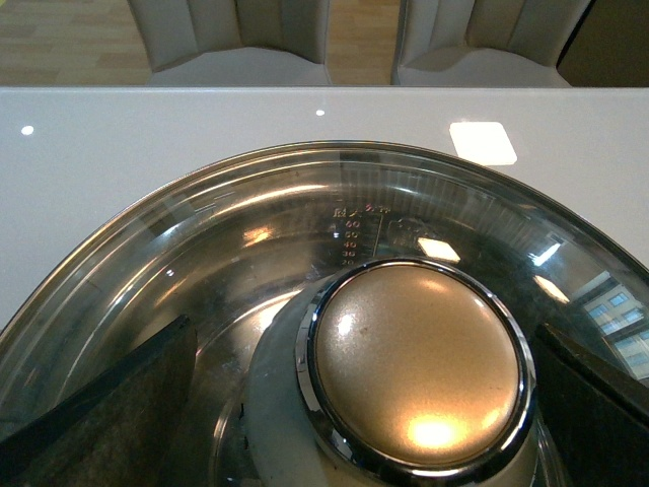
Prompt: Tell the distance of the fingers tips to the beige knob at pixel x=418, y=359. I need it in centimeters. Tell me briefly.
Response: Around 2.9 centimeters to the beige knob at pixel x=418, y=359.

